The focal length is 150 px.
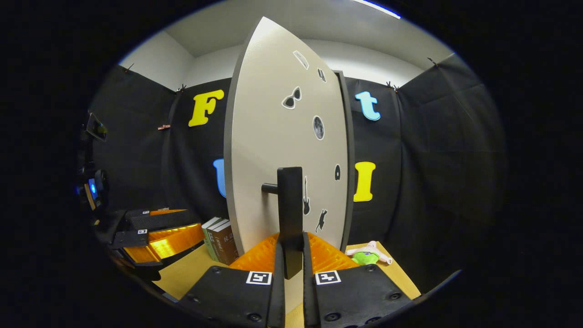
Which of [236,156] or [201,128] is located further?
[201,128]

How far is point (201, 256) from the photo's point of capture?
1.151 feet

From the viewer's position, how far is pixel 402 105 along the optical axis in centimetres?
76.4

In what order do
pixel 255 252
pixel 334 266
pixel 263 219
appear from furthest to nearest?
pixel 263 219
pixel 255 252
pixel 334 266

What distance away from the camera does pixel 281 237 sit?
0.11 metres

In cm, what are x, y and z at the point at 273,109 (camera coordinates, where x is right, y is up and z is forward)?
(-2.0, 7.1, 14.3)

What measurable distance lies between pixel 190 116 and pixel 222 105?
25.3 centimetres

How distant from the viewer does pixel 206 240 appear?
0.33m

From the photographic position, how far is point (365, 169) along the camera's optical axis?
781 mm

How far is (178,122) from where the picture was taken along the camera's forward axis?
0.73 m

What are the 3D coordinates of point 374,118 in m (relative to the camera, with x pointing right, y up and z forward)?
(0.523, 0.357, 0.774)

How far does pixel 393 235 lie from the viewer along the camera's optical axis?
0.76m

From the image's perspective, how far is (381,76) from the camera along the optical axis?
2.620ft

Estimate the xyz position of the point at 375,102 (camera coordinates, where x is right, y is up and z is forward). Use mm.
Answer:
(556, 493, 772)

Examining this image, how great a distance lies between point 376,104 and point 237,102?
1.00 metres

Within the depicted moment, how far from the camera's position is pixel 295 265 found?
4.34 inches

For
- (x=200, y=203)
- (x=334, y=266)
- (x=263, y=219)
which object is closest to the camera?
(x=334, y=266)

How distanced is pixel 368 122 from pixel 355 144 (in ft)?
0.63

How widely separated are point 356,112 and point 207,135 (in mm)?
906

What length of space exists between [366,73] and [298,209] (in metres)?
1.25

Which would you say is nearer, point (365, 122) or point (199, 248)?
point (199, 248)

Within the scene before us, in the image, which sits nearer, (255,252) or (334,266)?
(334,266)

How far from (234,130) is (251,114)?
0.088 feet
